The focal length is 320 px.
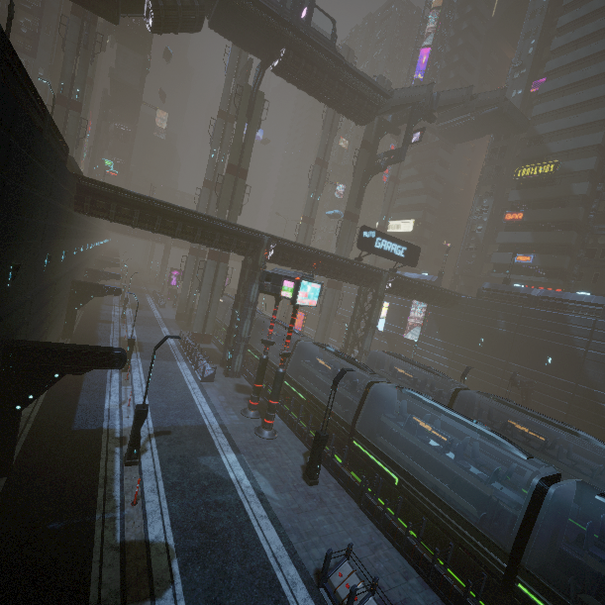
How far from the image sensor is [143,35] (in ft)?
166

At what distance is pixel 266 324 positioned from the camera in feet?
104

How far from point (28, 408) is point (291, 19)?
34021mm

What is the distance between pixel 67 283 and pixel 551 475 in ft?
98.9

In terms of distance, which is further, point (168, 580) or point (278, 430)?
point (278, 430)

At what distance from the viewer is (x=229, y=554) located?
33.7ft

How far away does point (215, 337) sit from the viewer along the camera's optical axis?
35893 mm

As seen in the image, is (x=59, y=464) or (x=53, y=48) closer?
(x=59, y=464)

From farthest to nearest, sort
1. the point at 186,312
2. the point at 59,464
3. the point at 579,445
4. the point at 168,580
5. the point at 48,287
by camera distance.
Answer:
the point at 186,312 → the point at 579,445 → the point at 48,287 → the point at 59,464 → the point at 168,580

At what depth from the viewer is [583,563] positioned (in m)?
10.7

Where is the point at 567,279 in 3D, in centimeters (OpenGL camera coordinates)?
(3254, 278, -3891)

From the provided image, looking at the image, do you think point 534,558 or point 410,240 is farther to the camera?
point 410,240

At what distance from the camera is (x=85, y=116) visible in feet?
157

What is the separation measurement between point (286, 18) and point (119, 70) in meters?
49.4

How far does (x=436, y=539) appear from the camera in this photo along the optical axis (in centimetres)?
1253

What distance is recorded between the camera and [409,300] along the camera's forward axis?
45.7 metres

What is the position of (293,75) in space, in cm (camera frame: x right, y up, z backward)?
(-84, 2155, -3030)

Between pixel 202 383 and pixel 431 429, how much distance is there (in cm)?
1651

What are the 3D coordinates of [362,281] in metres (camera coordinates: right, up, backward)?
(5.91, 2.03, -31.03)

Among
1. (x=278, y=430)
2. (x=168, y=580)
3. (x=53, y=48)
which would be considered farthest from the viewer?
(x=53, y=48)

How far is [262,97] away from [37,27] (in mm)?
39952

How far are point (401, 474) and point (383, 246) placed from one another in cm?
1920

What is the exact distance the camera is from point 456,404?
65.0 ft
